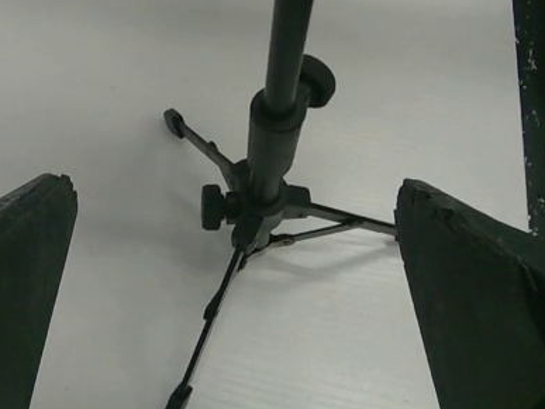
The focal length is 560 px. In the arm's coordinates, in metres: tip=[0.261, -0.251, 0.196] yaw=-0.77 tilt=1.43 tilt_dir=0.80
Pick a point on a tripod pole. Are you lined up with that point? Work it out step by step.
Tripod pole: pixel (290, 98)
Where the gripper would land, going straight down: (241, 328)
Offset right in the image ≈ 0.018 m
Offset up in the image ≈ 0.038 m
Image right, in the arm's axes = (cos(yaw), sin(yaw)) = (cos(-0.77), sin(-0.77)) = (0.718, -0.696)
Image up, in the arm's axes = (-sin(yaw), cos(yaw)) = (0.696, 0.718)
Move = offset right × image right + offset up × image up = 0.018 × (0.718, -0.696) + 0.038 × (0.696, 0.718) = (0.039, 0.015) m
Goal = tip + move = (0.261, -0.251) + (0.039, 0.015) = (0.300, -0.236) m
Distance to move = √(0.039² + 0.015²) = 0.042 m
Lined up (within 0.02 m)? 0.042 ≥ 0.02, so no
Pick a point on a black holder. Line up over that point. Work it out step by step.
Black holder: pixel (259, 200)
Where the gripper would land, going straight down: (241, 328)
Offset right in the image ≈ 0.009 m
Offset up in the image ≈ 0.035 m
Image right, in the arm's axes = (cos(yaw), sin(yaw)) = (cos(-0.77), sin(-0.77)) = (0.718, -0.696)
Image up, in the arm's axes = (-sin(yaw), cos(yaw)) = (0.696, 0.718)
Move = offset right × image right + offset up × image up = 0.009 × (0.718, -0.696) + 0.035 × (0.696, 0.718) = (0.031, 0.019) m
Goal = tip + move = (0.261, -0.251) + (0.031, 0.019) = (0.292, -0.232) m
Distance to move = √(0.031² + 0.019²) = 0.036 m
Lined up to begin with (within 0.02 m)? 0.036 ≥ 0.02, so no
